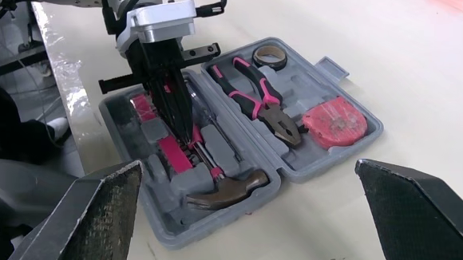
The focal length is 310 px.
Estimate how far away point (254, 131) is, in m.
0.309
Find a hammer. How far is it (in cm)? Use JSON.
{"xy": [231, 191], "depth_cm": 26.8}
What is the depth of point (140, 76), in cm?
30.5
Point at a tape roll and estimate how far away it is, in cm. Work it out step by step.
Pixel: (271, 56)
Opposite edges: (253, 53), (286, 60)
Apparent size = sqrt((286 - 253)**2 + (60 - 53)**2) = 34 px
Real size ~ 4.3 cm
Distance = focal length * real size / apparent size = 310 * 4.3 / 34 = 39.2 cm
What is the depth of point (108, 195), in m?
0.075
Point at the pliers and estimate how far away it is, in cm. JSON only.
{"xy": [266, 111], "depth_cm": 32.8}
